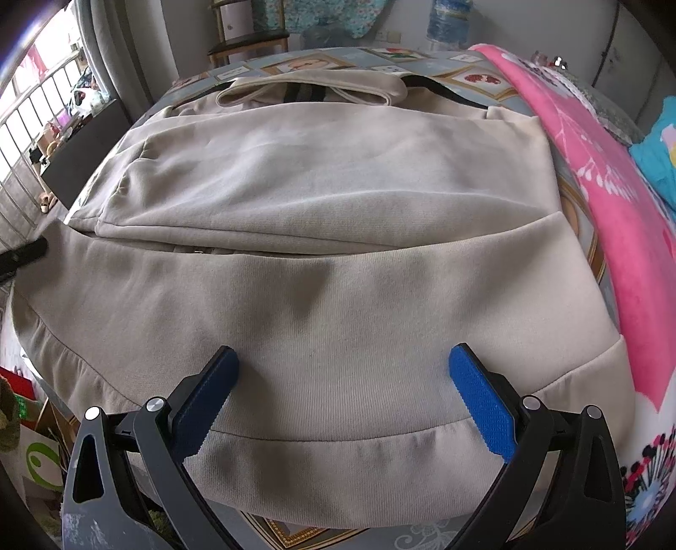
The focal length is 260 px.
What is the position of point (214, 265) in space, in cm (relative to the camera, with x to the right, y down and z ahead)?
(-6.6, -0.6, 11.9)

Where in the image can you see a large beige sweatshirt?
(338, 190)

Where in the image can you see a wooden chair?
(249, 38)

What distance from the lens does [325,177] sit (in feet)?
0.529

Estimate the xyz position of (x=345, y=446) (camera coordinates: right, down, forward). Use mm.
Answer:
(0, 68, 90)

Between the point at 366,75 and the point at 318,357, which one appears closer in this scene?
the point at 318,357

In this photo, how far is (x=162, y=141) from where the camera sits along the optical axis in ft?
0.613

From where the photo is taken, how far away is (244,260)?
12.0 centimetres

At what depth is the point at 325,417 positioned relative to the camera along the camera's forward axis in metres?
0.096

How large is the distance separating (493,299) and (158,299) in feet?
0.587

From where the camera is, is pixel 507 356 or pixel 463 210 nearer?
pixel 507 356

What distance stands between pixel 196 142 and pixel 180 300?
16.8 centimetres

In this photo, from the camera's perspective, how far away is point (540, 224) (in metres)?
0.122

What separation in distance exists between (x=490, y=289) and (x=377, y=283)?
0.058 metres

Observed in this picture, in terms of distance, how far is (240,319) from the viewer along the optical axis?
0.113 m

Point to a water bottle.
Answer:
(447, 16)

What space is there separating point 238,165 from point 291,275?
0.111m

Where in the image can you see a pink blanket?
(612,203)

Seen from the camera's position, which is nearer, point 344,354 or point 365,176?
point 344,354

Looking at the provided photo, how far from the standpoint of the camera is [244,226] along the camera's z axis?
12.9 cm

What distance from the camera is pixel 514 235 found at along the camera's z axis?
12.2 cm
